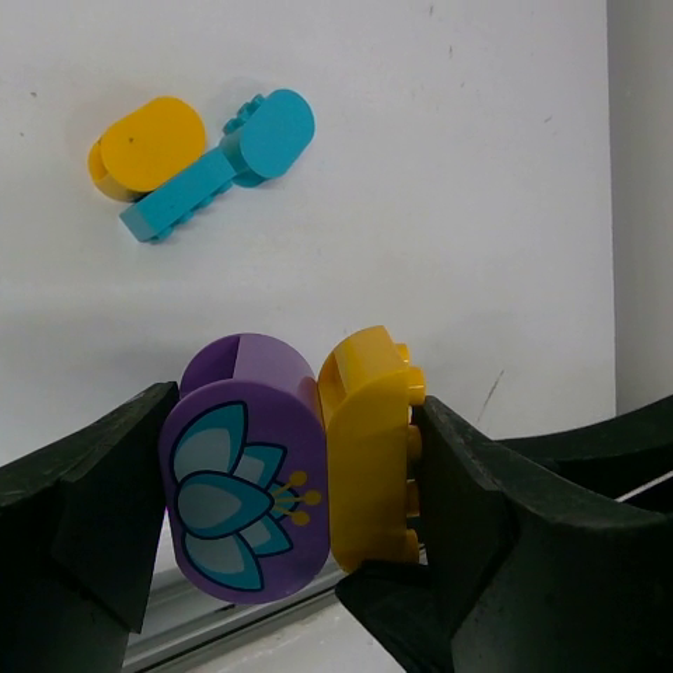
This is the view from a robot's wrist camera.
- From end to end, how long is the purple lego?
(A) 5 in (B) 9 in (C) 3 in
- C
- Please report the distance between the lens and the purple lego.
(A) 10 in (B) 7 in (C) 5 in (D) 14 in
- C
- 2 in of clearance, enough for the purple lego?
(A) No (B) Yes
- B
